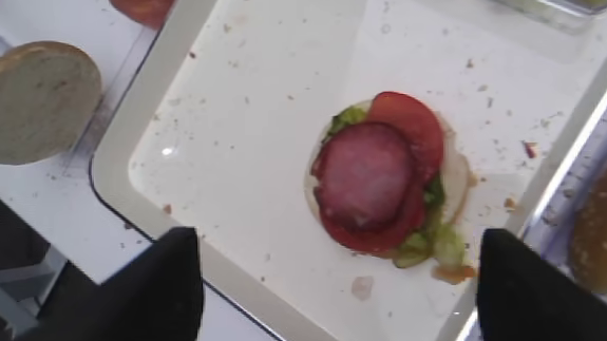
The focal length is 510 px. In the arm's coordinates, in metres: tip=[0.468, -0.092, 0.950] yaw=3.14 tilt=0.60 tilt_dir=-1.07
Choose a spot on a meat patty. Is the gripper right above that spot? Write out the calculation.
Meat patty: pixel (364, 175)
Spot straight below the gripper: (434, 228)
Error right in the image ≈ -0.033 m
Error up in the image ≈ 0.028 m
Image right, in the arm's axes = (cos(yaw), sin(yaw)) = (cos(3.14), sin(3.14)) = (-1.000, 0.002)
Image up, in the arm's axes = (-sin(yaw), cos(yaw)) = (-0.002, -1.000)
Move = error right × image right + error up × image up = -0.033 × (-1.000, 0.002) + 0.028 × (-0.002, -1.000) = (0.033, -0.028) m
Goal = tip + move = (0.468, -0.092) + (0.033, -0.028) = (0.501, -0.120) m
Distance to move = √(0.033² + (-0.028)²) = 0.043 m
Lined up (within 0.02 m)? 0.043 ≥ 0.02, so no
